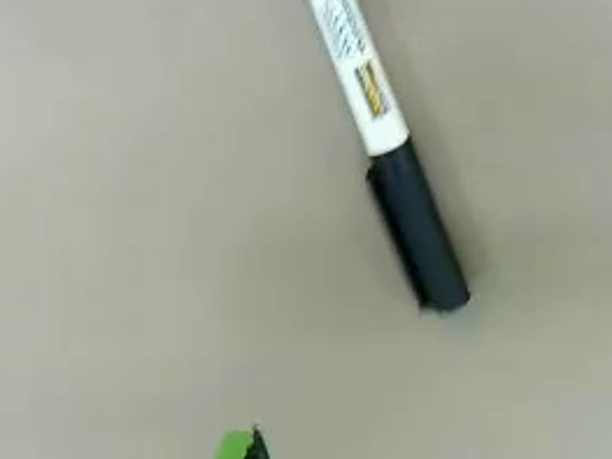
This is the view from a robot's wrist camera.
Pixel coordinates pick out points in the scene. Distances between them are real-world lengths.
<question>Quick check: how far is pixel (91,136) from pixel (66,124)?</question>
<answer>Between pixel (91,136) and pixel (66,124), the distance is 0.4 inches.</answer>
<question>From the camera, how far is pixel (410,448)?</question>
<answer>The camera depth at pixel (410,448) is 10.6 inches.</answer>
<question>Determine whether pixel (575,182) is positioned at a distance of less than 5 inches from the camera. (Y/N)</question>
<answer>N</answer>
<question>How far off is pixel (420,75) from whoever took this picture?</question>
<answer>Looking through the camera, pixel (420,75) is about 8.7 inches away.</answer>
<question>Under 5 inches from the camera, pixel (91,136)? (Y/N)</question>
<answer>N</answer>
